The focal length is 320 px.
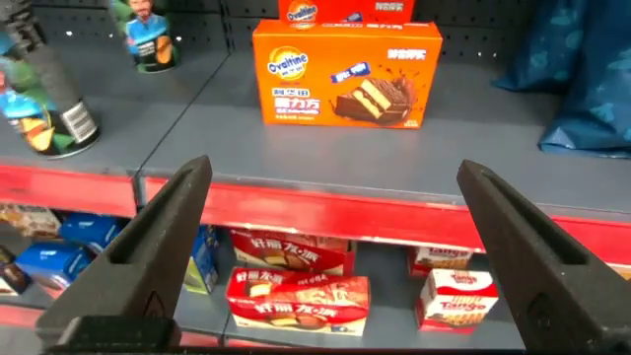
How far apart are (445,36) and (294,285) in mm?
463

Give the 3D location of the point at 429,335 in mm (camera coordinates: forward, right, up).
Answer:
(603, 217, -296)

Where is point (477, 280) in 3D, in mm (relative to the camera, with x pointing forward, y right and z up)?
(535, 274, -171)

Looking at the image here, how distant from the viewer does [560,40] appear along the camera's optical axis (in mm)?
387

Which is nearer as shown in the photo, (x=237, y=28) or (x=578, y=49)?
(x=578, y=49)

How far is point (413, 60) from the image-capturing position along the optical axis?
0.30 metres

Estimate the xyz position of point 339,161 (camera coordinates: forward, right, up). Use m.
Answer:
(0.318, 0.025, 0.017)

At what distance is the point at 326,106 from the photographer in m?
0.34

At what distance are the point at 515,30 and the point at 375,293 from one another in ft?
1.69

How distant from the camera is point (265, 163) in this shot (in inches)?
12.50

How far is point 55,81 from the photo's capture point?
28.9 cm

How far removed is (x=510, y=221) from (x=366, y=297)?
1.616 ft

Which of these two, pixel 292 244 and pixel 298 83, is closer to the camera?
pixel 298 83

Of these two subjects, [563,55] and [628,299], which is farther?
[563,55]

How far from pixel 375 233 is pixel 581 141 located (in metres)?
0.23

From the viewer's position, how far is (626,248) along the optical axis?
0.28 metres

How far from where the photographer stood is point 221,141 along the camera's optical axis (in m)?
0.34

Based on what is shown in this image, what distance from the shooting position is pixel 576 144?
1.069ft

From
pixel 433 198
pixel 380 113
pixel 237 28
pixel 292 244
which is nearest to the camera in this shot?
pixel 433 198

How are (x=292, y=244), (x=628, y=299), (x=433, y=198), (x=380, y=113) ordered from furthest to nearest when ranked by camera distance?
(x=292, y=244) > (x=380, y=113) > (x=433, y=198) > (x=628, y=299)

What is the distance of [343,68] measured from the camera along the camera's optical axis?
12.35 inches

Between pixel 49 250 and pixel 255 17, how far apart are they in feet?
1.80

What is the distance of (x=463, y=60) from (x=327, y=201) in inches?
14.05
